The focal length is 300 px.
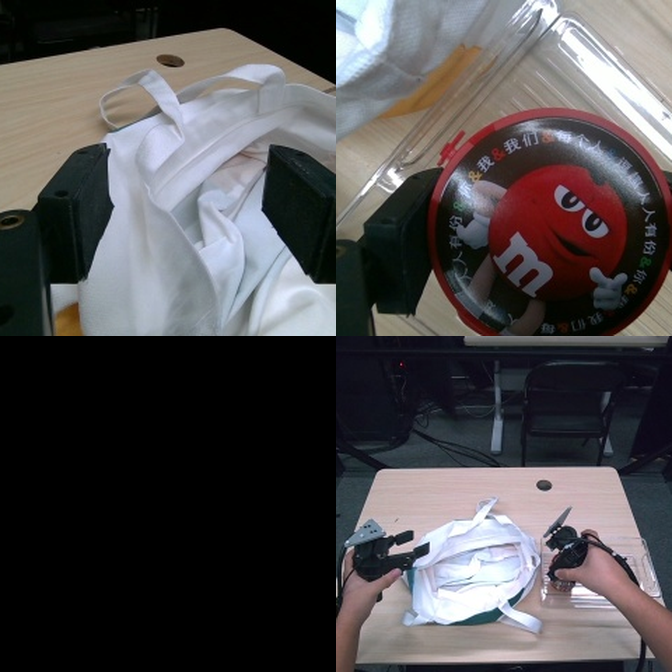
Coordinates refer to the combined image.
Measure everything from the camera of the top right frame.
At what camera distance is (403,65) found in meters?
0.07

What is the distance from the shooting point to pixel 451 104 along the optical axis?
17.6 cm

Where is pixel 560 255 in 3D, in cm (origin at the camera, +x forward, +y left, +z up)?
(6.8, -1.3, -2.0)

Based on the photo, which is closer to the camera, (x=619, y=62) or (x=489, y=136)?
(x=489, y=136)

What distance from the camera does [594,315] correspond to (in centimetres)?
6.9

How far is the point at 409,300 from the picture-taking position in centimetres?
6.8

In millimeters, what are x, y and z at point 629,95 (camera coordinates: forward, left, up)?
(179, -75, 43)

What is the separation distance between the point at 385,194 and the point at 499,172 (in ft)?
0.43

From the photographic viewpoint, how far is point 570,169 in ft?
0.22

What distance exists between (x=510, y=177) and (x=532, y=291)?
0.090ft

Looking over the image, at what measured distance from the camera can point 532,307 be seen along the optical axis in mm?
71

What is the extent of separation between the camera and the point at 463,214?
70mm

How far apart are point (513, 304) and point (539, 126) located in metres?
0.04

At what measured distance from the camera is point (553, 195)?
0.07 meters

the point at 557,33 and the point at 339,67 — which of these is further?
the point at 557,33

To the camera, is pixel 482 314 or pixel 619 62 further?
pixel 619 62
